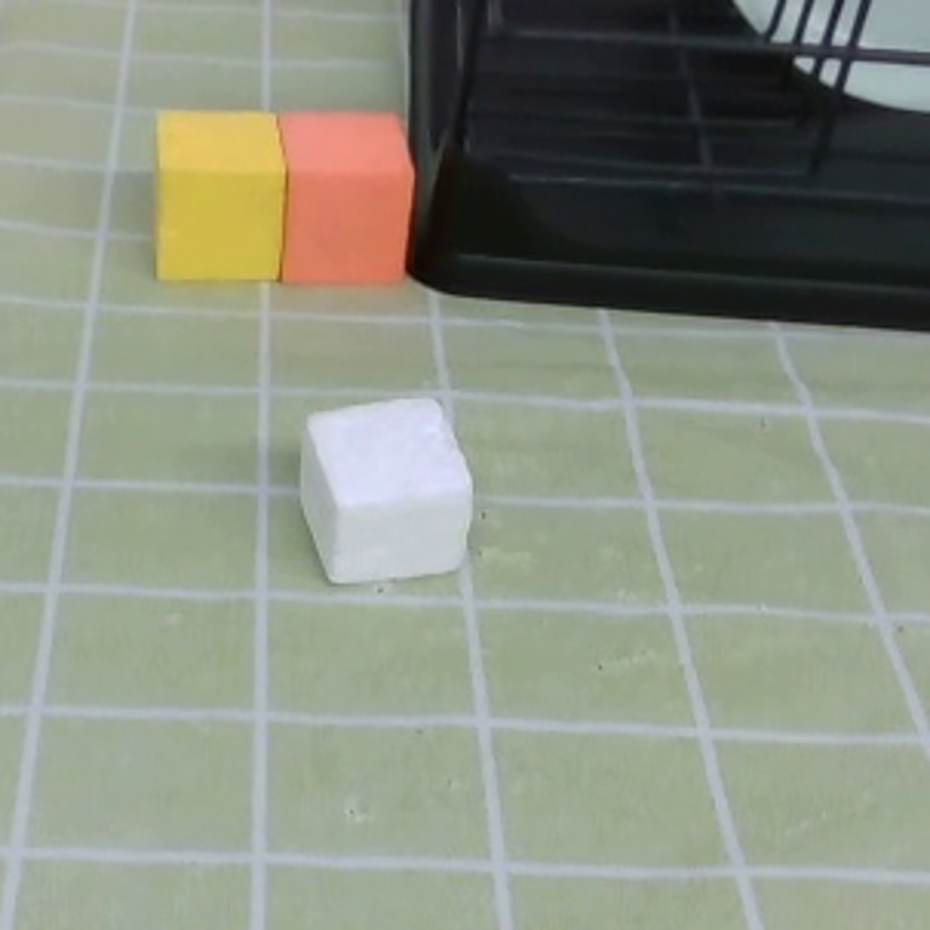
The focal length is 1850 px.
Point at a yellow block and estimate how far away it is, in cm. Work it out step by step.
Pixel: (219, 164)
Edges: (220, 115), (220, 277)
Apparent span = 277 - 115 = 162 px
Physical span ~ 4.7 cm
Depth = focal length * physical span / apparent span = 1850 * 4.7 / 162 = 53.7 cm
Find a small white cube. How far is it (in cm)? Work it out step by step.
Pixel: (385, 471)
Edges: (375, 403), (398, 579)
Apparent span = sqrt((398 - 375)**2 + (579 - 403)**2) = 177 px
Physical span ~ 4.4 cm
Depth = focal length * physical span / apparent span = 1850 * 4.4 / 177 = 46.0 cm
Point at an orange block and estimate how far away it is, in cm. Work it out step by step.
Pixel: (348, 167)
Edges: (346, 115), (346, 280)
Apparent span = 280 - 115 = 165 px
Physical span ~ 4.8 cm
Depth = focal length * physical span / apparent span = 1850 * 4.8 / 165 = 53.8 cm
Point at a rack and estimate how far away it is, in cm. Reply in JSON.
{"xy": [630, 148], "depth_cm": 57.7}
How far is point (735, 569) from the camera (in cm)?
46.5
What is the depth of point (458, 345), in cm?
53.4
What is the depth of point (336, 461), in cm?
44.0
